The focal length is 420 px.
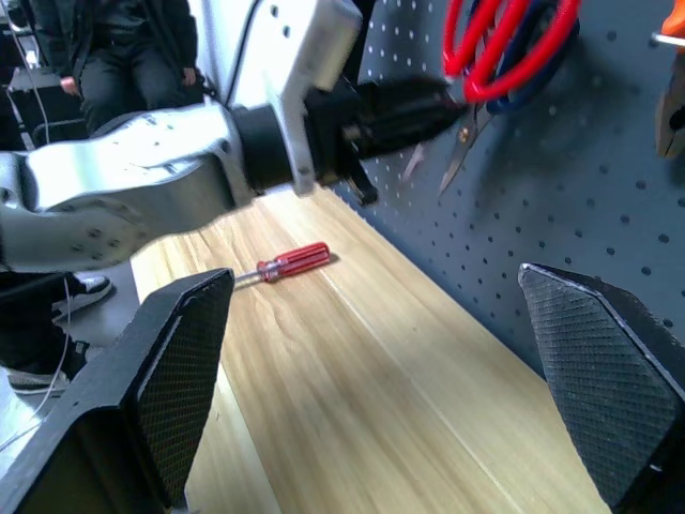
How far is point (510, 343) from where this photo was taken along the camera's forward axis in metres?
0.400

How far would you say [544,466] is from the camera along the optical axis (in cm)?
29.3

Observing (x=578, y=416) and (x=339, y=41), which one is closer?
(x=578, y=416)

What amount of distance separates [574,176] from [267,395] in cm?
28.5

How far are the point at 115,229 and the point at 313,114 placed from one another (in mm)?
118

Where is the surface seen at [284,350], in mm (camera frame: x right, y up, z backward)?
(-50, -87, -382)

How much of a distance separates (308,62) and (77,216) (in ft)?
0.441

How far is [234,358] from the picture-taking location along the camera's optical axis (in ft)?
1.231

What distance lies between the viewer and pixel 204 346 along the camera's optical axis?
82mm

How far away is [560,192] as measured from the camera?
0.306 meters

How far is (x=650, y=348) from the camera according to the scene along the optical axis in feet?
0.207

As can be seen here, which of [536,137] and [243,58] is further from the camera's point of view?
[536,137]

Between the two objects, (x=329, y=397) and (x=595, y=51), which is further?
(x=329, y=397)

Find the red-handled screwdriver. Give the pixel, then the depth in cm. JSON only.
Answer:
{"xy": [286, 262], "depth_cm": 47.6}

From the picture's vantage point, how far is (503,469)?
0.292m

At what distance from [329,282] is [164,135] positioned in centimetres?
27.8

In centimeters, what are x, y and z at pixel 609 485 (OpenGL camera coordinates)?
(4.6, -3.9, -7.1)

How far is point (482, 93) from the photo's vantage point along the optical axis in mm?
271
